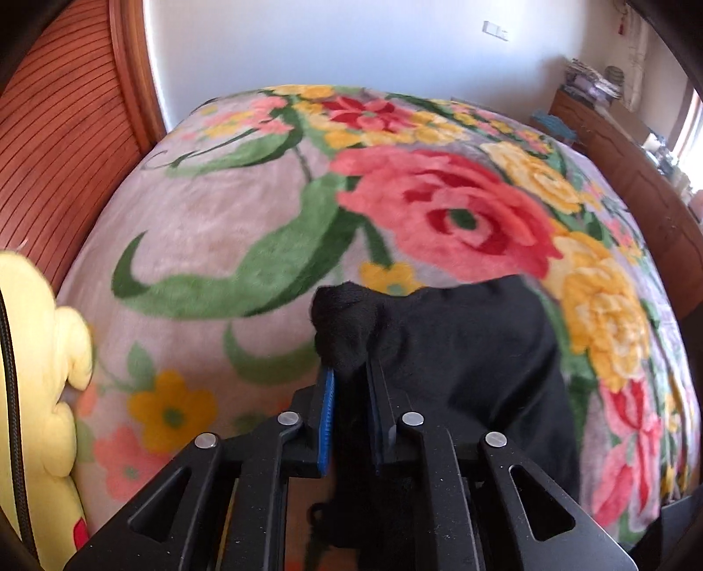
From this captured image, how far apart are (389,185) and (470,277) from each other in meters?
0.170

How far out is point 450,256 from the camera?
281 mm

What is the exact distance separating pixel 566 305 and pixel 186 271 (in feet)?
1.373

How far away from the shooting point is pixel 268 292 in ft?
0.762

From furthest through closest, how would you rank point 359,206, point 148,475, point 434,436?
point 359,206
point 148,475
point 434,436

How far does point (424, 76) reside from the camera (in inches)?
39.48

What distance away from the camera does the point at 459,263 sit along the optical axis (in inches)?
10.90

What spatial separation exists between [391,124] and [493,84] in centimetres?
122.7

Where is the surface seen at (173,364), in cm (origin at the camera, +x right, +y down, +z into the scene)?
(-13.9, 5.0, 17.7)

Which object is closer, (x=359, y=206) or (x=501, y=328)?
(x=501, y=328)

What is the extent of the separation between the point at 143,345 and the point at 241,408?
9.8 cm

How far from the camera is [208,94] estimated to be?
37.28 inches

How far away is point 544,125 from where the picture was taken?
959 millimetres

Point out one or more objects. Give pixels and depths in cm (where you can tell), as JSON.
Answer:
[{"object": "floral blanket", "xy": [211, 229], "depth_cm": 25.1}, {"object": "yellow plush toy", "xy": [40, 374]}, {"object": "slatted wooden headboard", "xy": [66, 132]}, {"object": "wooden dresser", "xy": [615, 145]}, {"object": "white wall", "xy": [352, 44]}, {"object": "black pants", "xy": [462, 352], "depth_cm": 13.9}]

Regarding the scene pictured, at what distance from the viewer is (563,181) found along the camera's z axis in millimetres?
473

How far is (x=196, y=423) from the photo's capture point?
0.531 feet

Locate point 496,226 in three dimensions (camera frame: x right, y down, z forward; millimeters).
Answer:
(194, -99, 321)

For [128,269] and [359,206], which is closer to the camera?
[128,269]
